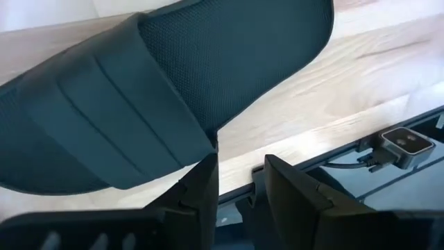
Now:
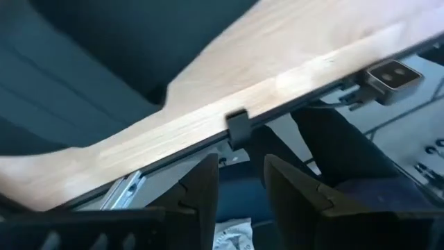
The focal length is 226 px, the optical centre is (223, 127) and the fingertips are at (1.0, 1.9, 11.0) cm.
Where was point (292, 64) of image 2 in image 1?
[317, 124]
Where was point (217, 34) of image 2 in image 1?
[265, 90]
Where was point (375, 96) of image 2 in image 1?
[392, 160]
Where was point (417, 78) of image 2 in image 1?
[431, 146]
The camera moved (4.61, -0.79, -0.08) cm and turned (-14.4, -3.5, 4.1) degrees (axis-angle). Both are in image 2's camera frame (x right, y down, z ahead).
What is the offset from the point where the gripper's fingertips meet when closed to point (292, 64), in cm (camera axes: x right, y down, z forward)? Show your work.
Match in image 1: (317, 124)
Lens distortion: small
Corrected for the turn = (317, 124) rotated by (14.4, 3.5, -4.1) degrees = (335, 57)
Disparity in x = 335 − 292 = 43 px
Pixels from centre = 335 − 223 = 112 px
Depth = (focal length × move right − pixels from centre × move ahead) / disparity = (226 × 4.61 − 112 × (-0.08)) / 43 = (1041.86 − (-8.96)) / 43 = 1050.82 / 43 = 24.4 cm
Right of the camera = (x − centre x) × depth / focal length = (292 − 223) × 24.4 / 226 = 7.4 cm
Down from the camera = (y − centre y) × depth / focal length = (64 − 127) × 24.4 / 226 = -6.8 cm
From the fingertips = (right, down, depth) − fingertips = (7.4, -6.8, 24.4) − (1.0, 1.9, 11.0) = (6.4, -8.7, 13.4) cm
Between the fingers? no
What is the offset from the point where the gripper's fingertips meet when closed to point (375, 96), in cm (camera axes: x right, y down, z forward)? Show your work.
Match in image 1: (392, 160)
Lens distortion: small
Corrected for the turn = (392, 160) rotated by (14.4, 3.5, -4.1) degrees = (415, 90)
Disparity in x = 415 − 375 = 40 px
Pixels from centre = 415 − 223 = 192 px
Depth = (focal length × move right − pixels from centre × move ahead) / disparity = (226 × 4.61 − 192 × (-0.08)) / 40 = (1041.86 − (-15.36)) / 40 = 1057.22 / 40 = 26.4 cm
Right of the camera ≈ 18.0 cm
Down from the camera ≈ -3.6 cm
From the fingertips = (right, down, depth) − fingertips = (18.0, -3.6, 26.4) − (1.0, 1.9, 11.0) = (17.0, -5.5, 15.4) cm
Between the fingers? no
